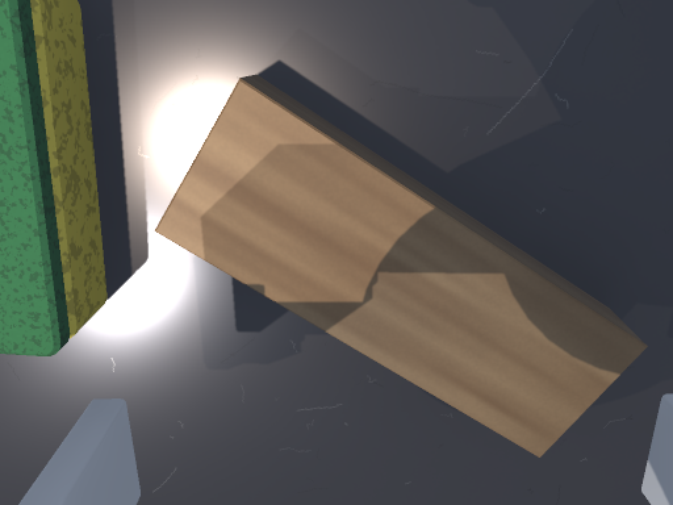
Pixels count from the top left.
Along the tool axis, the spot at pixel <216, 20> sits beyond the tool tip by 4 centimeters.
Relative to the gripper, the spot at pixel <216, 20> is on the left.
Relative to the jaws, the side-to-side position of the spot at pixel <333, 225> is 1 centimeter left.
Straight-line range from the fingertips to the block at <393, 268>: 3 centimeters.
Relative to the end effector, the spot at pixel <167, 145> falls on the left.
The camera is separated from the spot at pixel <333, 225> by 11 centimeters.
In the wrist camera image, the vertical offset of the spot at pixel <167, 145> from the gripper's pointing line is 5 centimeters up.
